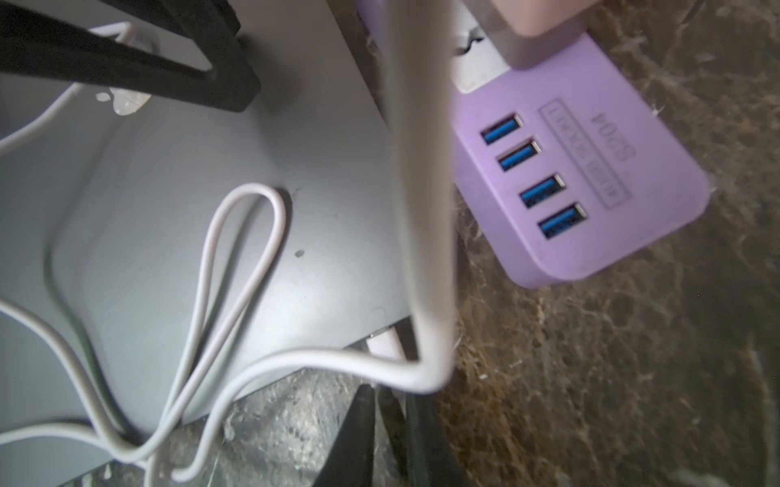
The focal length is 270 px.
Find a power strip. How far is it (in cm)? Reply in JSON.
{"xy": [578, 179], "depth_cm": 7.7}
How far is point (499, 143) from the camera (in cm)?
8.3
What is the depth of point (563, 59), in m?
0.084
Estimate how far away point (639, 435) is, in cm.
8.9
